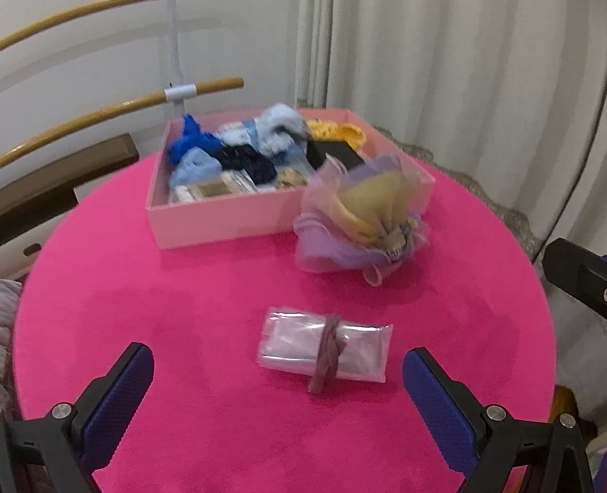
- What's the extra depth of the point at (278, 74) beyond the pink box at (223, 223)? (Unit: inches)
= 54.5
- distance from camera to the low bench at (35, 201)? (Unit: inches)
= 35.7
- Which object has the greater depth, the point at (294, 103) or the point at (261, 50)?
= point at (294, 103)
